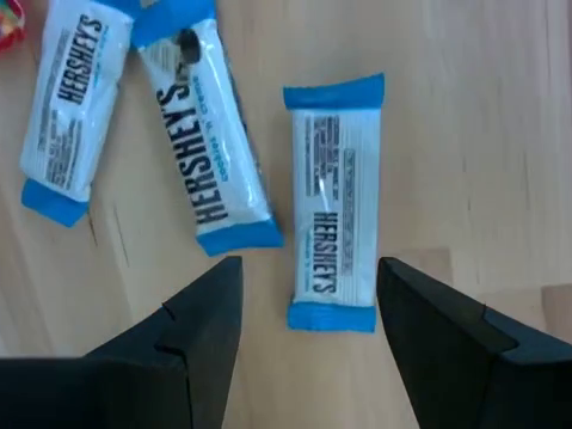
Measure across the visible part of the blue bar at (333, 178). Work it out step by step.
Actual size ~ 8.9 cm
Edges: (333, 84), (333, 330)
Size in the image = 330 - 84 = 246 px
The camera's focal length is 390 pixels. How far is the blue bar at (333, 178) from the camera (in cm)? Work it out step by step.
Depth = focal length * actual size / size in the image = 390 * 8.9 / 246 = 14.1 cm
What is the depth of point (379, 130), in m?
0.130
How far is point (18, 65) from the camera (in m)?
0.151
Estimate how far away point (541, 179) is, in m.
0.133
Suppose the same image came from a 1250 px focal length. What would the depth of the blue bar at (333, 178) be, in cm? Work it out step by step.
Depth = focal length * actual size / size in the image = 1250 * 8.9 / 246 = 45.2 cm
